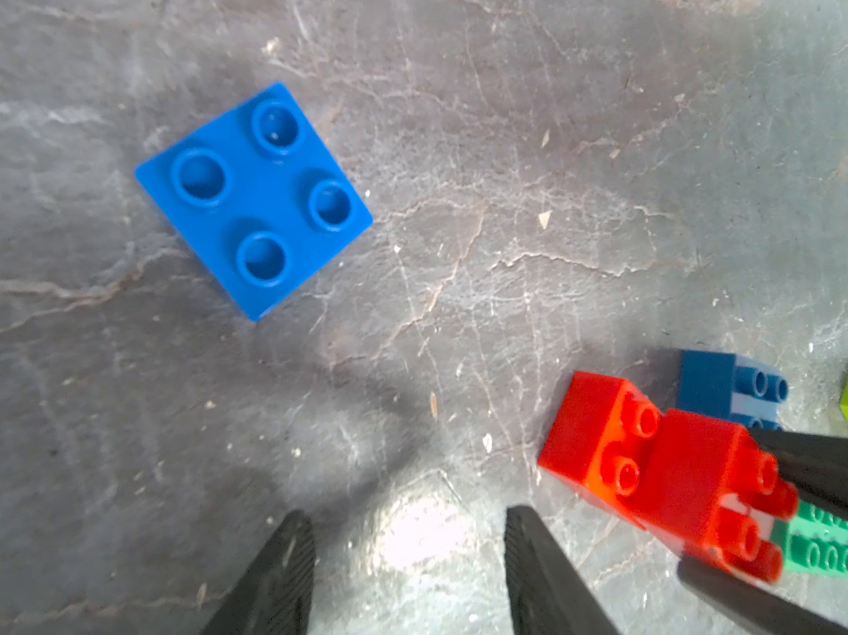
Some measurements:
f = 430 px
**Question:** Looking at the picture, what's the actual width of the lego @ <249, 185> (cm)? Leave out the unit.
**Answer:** 3.1

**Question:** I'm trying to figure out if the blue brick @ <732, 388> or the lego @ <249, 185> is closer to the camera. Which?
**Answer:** lego

